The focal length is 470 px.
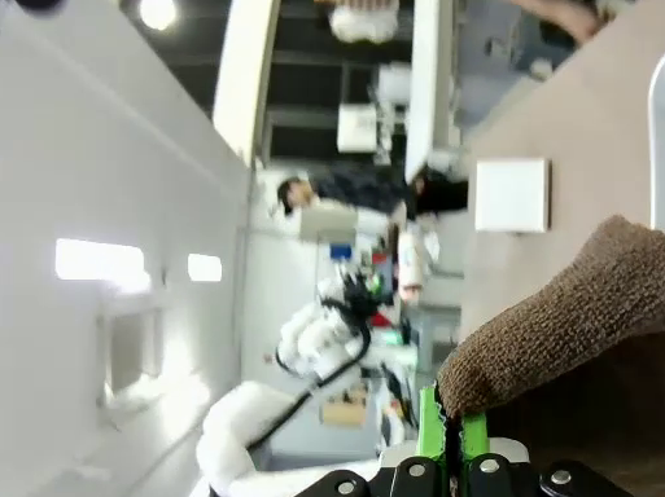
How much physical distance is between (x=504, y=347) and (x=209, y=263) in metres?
4.695

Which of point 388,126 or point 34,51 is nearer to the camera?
point 34,51

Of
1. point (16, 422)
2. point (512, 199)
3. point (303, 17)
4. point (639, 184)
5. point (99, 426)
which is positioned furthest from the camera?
point (303, 17)

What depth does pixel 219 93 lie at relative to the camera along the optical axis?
5743mm

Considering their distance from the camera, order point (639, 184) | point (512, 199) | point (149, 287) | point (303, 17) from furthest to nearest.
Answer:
point (303, 17) → point (149, 287) → point (512, 199) → point (639, 184)

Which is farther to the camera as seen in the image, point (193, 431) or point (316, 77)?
point (316, 77)

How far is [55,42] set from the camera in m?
1.975

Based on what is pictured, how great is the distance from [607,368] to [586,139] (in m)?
0.507

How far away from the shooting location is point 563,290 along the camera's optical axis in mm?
103

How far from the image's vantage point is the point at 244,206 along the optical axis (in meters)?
5.859

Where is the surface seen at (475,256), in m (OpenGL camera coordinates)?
(0.317, -0.017, -1.024)

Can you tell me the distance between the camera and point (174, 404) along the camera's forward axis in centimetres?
369.0

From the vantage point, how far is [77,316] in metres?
2.377

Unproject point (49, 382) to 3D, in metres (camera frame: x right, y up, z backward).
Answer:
(-1.465, -0.662, -2.075)

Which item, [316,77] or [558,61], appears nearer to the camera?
[558,61]

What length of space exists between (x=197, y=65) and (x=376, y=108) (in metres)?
2.409

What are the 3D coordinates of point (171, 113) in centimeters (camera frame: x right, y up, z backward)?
(-127.6, 107.9, -352.0)

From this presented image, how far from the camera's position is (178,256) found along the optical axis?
3833 mm

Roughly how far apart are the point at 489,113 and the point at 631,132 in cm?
317.3

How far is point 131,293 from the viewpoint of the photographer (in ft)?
9.910

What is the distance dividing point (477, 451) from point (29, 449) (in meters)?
2.467

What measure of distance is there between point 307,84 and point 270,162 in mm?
1181

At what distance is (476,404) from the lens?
10.9 centimetres
